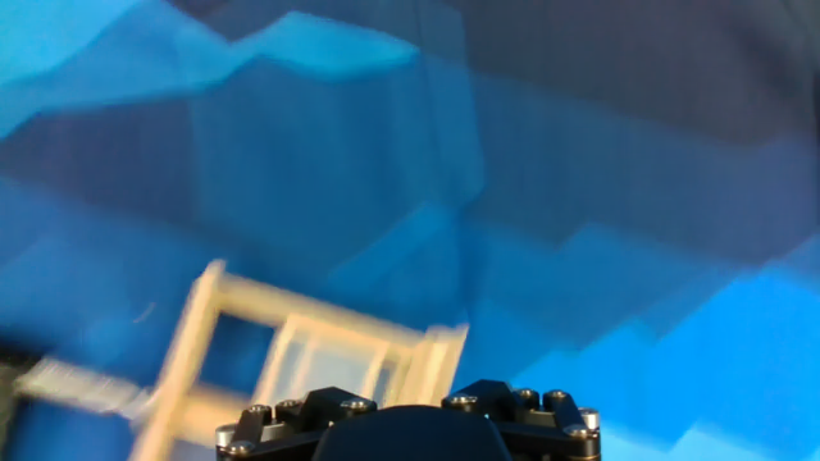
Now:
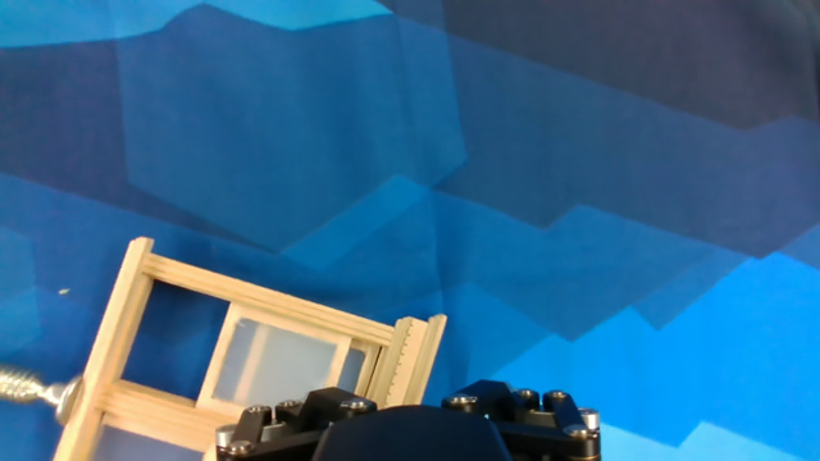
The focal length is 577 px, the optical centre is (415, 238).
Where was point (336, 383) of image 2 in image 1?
[372, 390]
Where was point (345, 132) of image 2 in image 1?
[375, 166]
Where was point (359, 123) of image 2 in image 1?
[387, 158]
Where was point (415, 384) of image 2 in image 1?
[440, 389]
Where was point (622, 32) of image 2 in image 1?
[629, 62]
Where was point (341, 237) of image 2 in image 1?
[373, 260]
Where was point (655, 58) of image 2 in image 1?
[662, 84]
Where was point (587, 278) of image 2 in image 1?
[599, 293]
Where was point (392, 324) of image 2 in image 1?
[421, 335]
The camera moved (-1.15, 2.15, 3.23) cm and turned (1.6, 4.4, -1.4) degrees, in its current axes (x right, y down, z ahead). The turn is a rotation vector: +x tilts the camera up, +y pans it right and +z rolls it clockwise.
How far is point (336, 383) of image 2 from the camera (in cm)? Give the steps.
In image 1: (372, 390)
Lens distortion: small
Without the rotation = (372, 390) rotated by (-1.6, -4.4, 1.4) degrees = (323, 407)
Disparity in y = 407 - 383 = 24 px
Pixels from centre = 407 - 238 = 169 px
Depth = (focal length * move down - pixels from centre * move ahead) / disparity = (577 * 2.15 - 169 * 3.23) / 24 = (1240.55 - 545.87) / 24 = 694.68 / 24 = 28.9 cm
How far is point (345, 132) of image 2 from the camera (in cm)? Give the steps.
In image 1: (375, 166)
Lens distortion: small
Without the rotation = (375, 166) rotated by (-1.6, -4.4, 1.4) degrees = (332, 180)
Disparity in y = 180 - 132 = 48 px
Pixels from centre = 180 - 238 = -58 px
Depth = (focal length * move down - pixels from centre * move ahead) / disparity = (577 * 2.15 - (-58) * 3.23) / 48 = (1240.55 - (-187.34)) / 48 = 1427.89 / 48 = 29.7 cm
